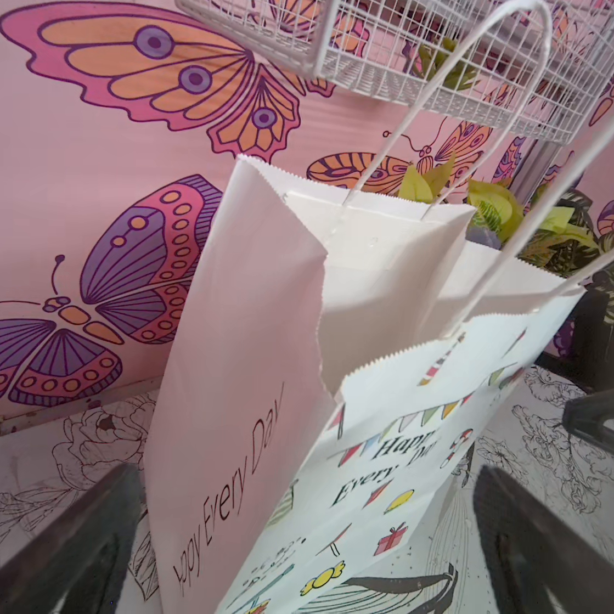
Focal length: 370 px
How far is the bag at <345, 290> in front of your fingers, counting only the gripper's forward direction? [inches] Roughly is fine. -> 6 inches.
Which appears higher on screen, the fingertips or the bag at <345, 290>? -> The bag at <345, 290>.
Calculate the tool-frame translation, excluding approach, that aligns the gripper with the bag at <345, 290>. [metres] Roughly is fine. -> Right: 0.02 metres and down: 0.03 metres.
